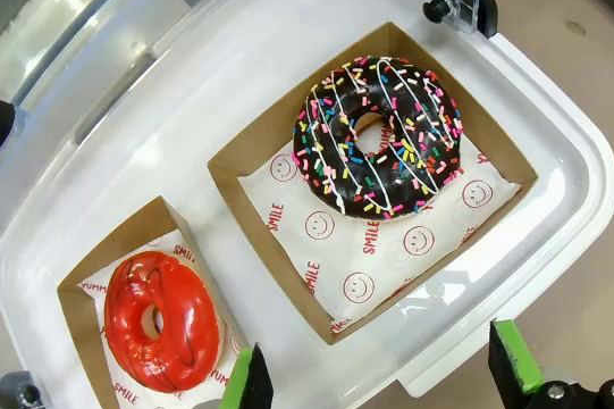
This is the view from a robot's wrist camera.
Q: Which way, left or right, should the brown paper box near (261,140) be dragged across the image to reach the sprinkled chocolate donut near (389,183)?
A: right
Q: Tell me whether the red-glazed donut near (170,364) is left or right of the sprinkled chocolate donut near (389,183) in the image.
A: left
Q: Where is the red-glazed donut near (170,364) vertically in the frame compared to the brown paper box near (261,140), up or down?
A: down
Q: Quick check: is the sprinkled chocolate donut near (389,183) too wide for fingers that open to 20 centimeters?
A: no
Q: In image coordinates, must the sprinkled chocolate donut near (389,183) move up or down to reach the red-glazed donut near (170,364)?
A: down
